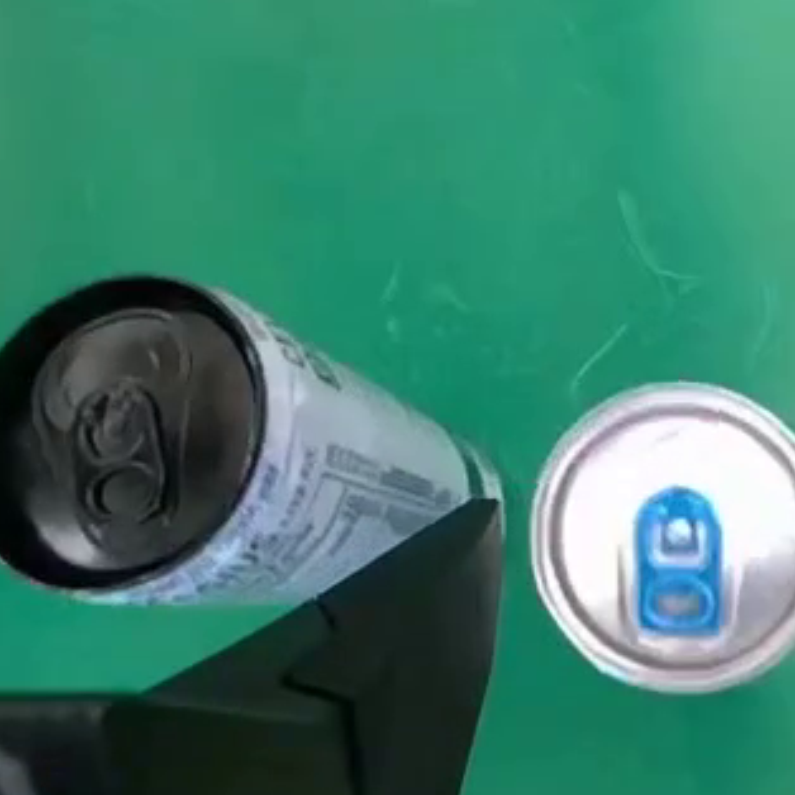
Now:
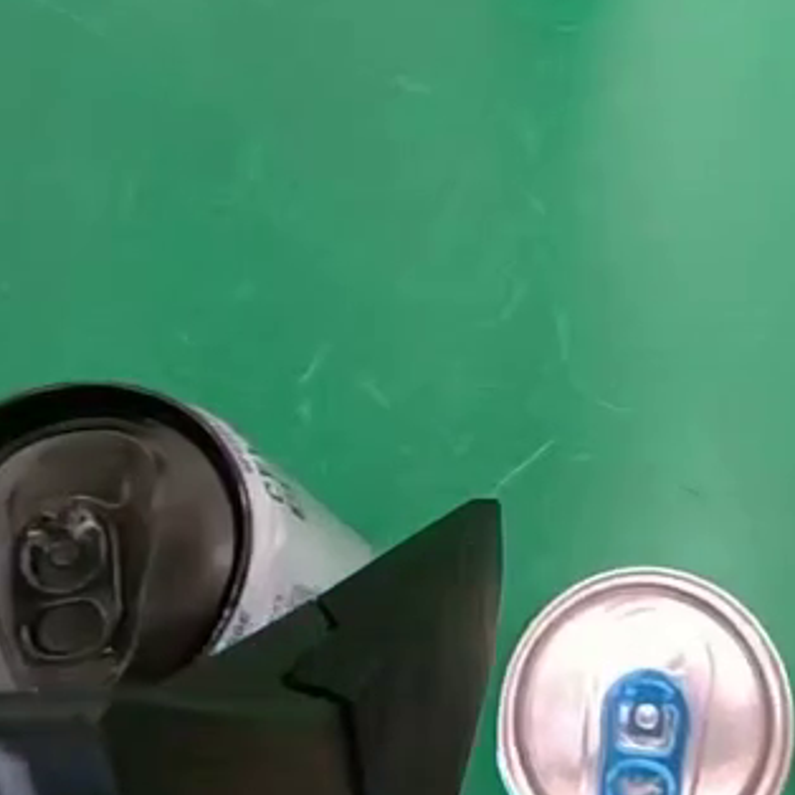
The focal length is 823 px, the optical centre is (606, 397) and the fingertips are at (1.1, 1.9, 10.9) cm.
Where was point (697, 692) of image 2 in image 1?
[730, 509]
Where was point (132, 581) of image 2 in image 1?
[172, 447]
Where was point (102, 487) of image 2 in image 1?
[143, 368]
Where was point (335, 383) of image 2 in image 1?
[414, 295]
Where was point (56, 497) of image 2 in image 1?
[105, 379]
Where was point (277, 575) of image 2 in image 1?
[303, 431]
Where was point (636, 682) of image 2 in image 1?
[668, 500]
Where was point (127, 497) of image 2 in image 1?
[164, 375]
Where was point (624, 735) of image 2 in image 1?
[658, 552]
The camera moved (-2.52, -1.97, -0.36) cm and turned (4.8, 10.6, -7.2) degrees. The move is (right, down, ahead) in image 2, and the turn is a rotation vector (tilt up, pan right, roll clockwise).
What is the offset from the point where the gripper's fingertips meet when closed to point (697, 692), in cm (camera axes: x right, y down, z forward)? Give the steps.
In image 1: (730, 509)
Lens distortion: small
Without the rotation = (730, 509) rotated by (-4.8, -10.6, 7.2) degrees = (558, 584)
Shift in x = 558 - 697 = -139 px
Pixels from centre = 558 - 606 = -48 px
Depth = (focal length * move right - pixels from centre * move ahead) / shift = (823 * (-2.52) - (-48) * (-0.36)) / (-139) = (-2073.96 - 17.28) / (-139) = -2091.24 / (-139) = 15.0 cm
Right of the camera = (x - centre x) * depth / focal length = (697 - 606) * 15.0 / 823 = 1.7 cm
Down from the camera = (y - centre y) * depth / focal length = (692 - 397) * 15.0 / 823 = 5.4 cm
Offset = (right, down, depth) - fingertips = (1.7, 5.4, 15.0) - (1.1, 1.9, 10.9) = (0.6, 3.5, 4.1) cm
Would the fingertips close on that exact spot? no
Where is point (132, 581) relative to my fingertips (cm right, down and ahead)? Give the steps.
In image 1: (172, 447)
Lens distortion: small
Without the rotation = (172, 447) rotated by (-4.8, -10.6, 7.2) degrees = (-58, 455)
Shift in x = -58 - 132 = -190 px
Pixels from centre = -58 - 606 = -664 px
Depth = (focal length * move right - pixels from centre * move ahead) / shift = (823 * (-2.52) - (-664) * (-0.36)) / (-190) = (-2073.96 - 239.04) / (-190) = -2313 / (-190) = 12.2 cm
Right of the camera = (x - centre x) * depth / focal length = (132 - 606) * 12.2 / 823 = -7.0 cm
Down from the camera = (y - centre y) * depth / focal length = (581 - 397) * 12.2 / 823 = 2.7 cm
Offset = (right, down, depth) - fingertips = (-7.0, 2.7, 12.2) - (1.1, 1.9, 10.9) = (-8.1, 0.8, 1.3) cm
Would the fingertips close on that exact spot? no
